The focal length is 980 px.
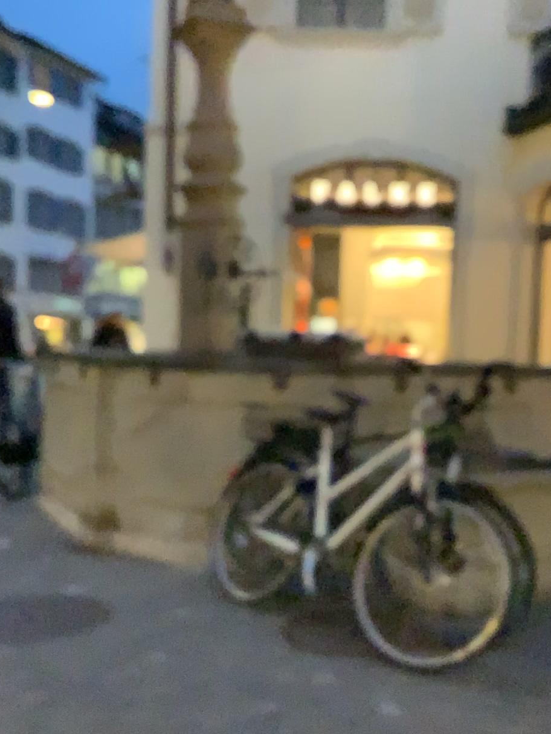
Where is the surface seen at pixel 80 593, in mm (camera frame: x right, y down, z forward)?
(-931, 1080, 4696)

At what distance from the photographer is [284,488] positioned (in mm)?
4574

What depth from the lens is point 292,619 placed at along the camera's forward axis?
13.9 ft

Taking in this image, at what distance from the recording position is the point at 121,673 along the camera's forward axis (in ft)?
11.7

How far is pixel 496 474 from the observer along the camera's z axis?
4642 millimetres

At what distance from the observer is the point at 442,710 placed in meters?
3.20

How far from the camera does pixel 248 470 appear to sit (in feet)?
16.1

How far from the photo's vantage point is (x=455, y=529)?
378cm

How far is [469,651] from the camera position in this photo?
3.57 metres

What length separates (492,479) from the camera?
181 inches

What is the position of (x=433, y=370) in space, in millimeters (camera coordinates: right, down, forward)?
(685, 18, 4221)
